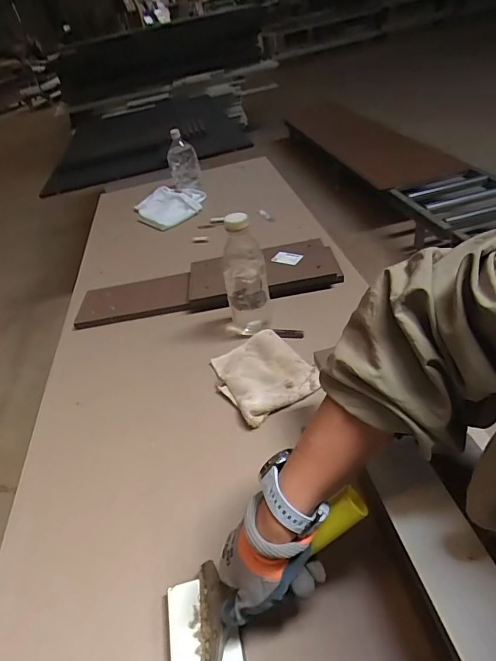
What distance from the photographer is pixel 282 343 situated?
0.749 m

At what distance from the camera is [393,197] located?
8.452ft

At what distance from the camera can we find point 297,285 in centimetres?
87.4

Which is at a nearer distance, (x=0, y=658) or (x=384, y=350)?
(x=384, y=350)

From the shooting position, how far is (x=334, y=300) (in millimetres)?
876

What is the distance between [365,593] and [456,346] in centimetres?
31.3

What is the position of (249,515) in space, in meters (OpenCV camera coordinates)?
(0.001, 0.158, 0.361)

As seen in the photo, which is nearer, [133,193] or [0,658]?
[0,658]

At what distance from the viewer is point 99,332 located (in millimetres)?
887

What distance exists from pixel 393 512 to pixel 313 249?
2.211 feet

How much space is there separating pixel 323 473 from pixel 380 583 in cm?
20.7

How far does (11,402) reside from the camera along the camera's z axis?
2115 mm

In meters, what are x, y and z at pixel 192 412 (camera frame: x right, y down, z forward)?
(-0.091, 0.134, 0.697)

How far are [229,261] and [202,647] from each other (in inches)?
21.45

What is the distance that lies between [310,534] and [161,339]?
577 mm

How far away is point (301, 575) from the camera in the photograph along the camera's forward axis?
1.270 ft

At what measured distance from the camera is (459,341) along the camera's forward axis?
10.45 inches

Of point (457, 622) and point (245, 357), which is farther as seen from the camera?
point (245, 357)

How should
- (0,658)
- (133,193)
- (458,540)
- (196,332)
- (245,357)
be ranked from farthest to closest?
1. (133,193)
2. (196,332)
3. (245,357)
4. (0,658)
5. (458,540)

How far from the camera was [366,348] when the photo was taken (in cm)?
32.3

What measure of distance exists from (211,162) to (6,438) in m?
1.670

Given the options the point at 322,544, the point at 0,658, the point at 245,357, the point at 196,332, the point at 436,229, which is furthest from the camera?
the point at 436,229

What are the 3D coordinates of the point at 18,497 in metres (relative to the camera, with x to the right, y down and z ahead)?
(-0.334, 0.243, 0.615)
